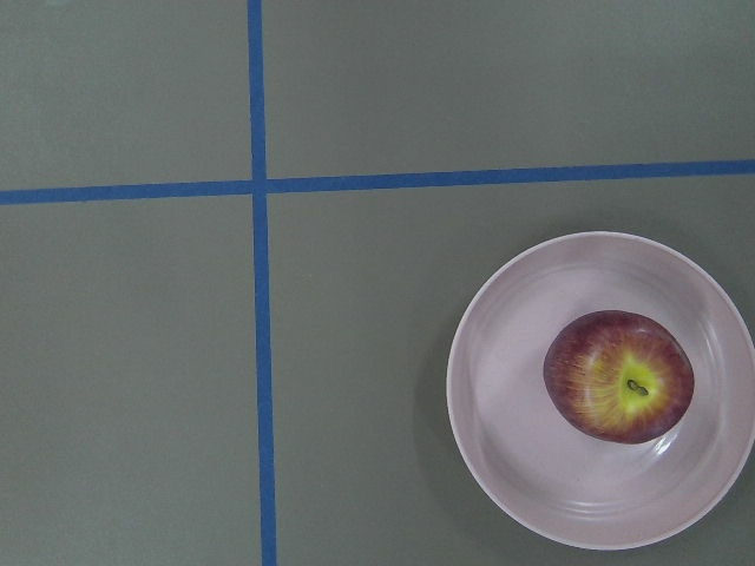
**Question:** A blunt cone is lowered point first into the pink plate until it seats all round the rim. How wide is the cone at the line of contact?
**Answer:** About 19.3cm.

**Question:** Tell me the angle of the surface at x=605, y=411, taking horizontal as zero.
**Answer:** About 10 deg.

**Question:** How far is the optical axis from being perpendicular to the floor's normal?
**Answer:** About 86 deg.

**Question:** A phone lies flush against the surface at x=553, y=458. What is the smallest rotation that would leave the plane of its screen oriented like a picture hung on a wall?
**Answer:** About 89 deg.

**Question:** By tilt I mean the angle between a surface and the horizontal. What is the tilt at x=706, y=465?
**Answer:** About 34 deg.

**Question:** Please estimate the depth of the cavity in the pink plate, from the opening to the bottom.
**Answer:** About 2.1cm.

